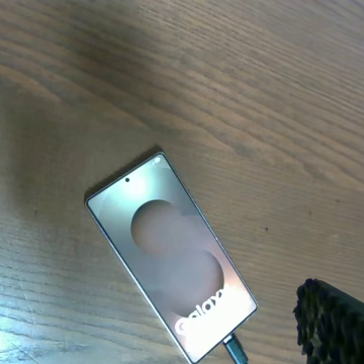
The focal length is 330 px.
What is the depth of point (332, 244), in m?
0.33
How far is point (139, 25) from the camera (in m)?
0.29
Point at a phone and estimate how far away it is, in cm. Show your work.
Location: (171, 256)
Edges: (121, 174), (224, 337)
Span in the image = √((224 − 121)² + (337 − 174)²) = 193 px
Physical span ≈ 16.0 cm
Distance from the camera = focal length × physical span ÷ span in the image = 330 × 16.0 ÷ 193 = 27.4 cm
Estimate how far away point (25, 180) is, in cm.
24.9
